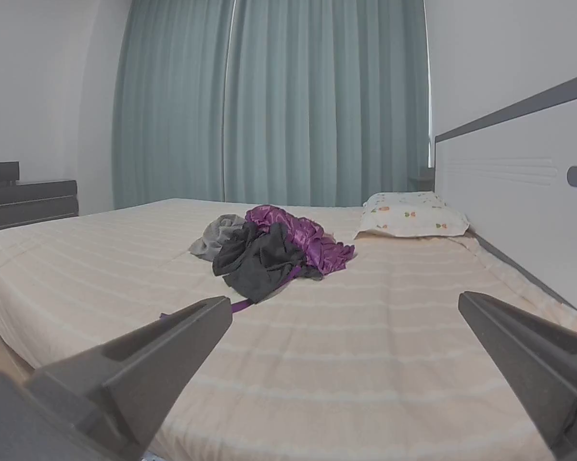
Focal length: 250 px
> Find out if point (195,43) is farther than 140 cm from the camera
Yes.
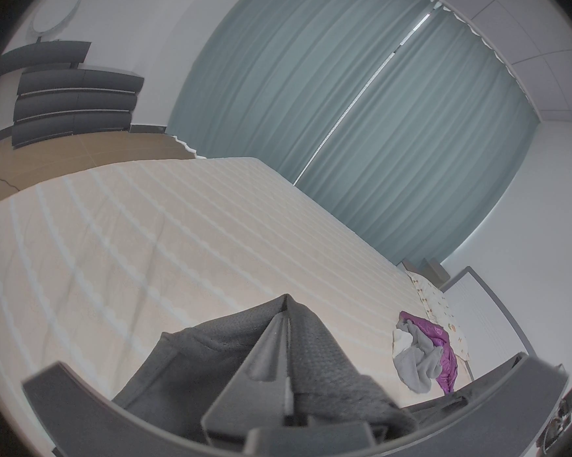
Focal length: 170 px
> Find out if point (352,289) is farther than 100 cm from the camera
No.
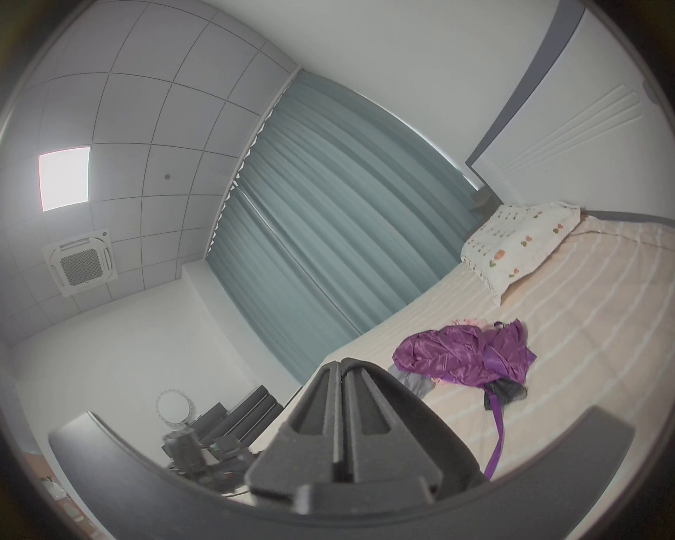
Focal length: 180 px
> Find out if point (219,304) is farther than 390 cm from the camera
No.
